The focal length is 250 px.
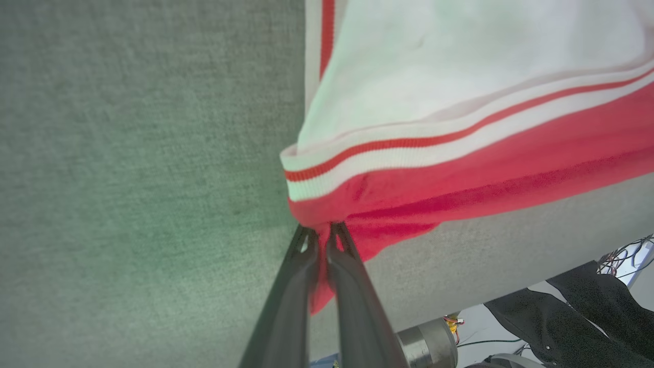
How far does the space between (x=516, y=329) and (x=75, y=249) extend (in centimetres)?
96.9

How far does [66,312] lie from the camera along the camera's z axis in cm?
9.8

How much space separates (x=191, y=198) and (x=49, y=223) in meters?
0.05

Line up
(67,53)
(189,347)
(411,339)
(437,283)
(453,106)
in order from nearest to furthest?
(67,53)
(453,106)
(189,347)
(437,283)
(411,339)

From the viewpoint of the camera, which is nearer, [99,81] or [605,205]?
[99,81]

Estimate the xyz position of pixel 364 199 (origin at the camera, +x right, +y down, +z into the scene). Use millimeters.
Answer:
(15, 1, 98)

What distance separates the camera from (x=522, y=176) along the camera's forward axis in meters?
0.12

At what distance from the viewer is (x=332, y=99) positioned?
0.08 m

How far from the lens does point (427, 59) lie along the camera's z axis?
3.18 inches

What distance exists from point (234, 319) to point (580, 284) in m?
1.09

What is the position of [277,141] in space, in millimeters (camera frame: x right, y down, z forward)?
(-17, -19, 88)

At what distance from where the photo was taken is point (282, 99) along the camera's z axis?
8.2 centimetres

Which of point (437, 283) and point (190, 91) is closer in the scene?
point (190, 91)

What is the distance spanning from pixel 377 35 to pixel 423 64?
0.02 metres

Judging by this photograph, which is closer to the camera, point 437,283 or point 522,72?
point 522,72

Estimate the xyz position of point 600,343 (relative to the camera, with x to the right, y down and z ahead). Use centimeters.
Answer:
(72.3, 38.9, 60.9)

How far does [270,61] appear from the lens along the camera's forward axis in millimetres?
76

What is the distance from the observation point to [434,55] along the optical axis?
8.1 cm

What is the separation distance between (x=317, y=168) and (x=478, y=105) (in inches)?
2.68

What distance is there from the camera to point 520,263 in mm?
201

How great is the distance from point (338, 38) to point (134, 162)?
0.242 ft

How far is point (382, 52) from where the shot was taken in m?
0.07

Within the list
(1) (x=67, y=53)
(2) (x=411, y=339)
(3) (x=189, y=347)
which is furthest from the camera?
(2) (x=411, y=339)
